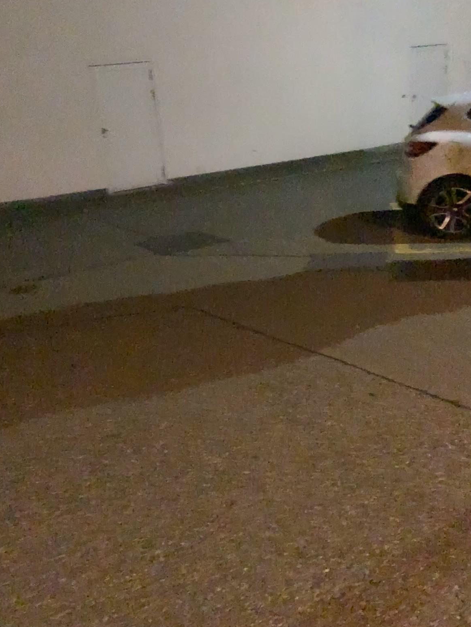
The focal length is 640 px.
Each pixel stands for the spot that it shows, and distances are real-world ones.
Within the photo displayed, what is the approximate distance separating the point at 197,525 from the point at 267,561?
34 cm

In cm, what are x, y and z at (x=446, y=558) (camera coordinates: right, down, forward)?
(69, 80, 214)

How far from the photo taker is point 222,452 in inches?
114

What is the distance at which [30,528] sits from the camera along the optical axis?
8.28 feet

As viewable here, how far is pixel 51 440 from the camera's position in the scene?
315cm

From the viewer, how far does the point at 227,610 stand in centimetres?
204

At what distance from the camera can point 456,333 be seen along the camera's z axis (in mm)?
3869

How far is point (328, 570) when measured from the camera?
214 cm

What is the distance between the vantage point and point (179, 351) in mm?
4045

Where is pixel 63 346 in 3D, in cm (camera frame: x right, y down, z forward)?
(-114, 22, 431)

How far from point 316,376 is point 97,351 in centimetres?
148

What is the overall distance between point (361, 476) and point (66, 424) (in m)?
1.52

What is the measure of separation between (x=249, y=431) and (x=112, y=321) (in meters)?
1.96

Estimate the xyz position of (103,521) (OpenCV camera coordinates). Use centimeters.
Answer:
(-51, 80, 251)

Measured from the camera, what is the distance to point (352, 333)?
13.2ft

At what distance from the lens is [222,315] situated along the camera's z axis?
180 inches

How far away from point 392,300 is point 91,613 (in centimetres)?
307
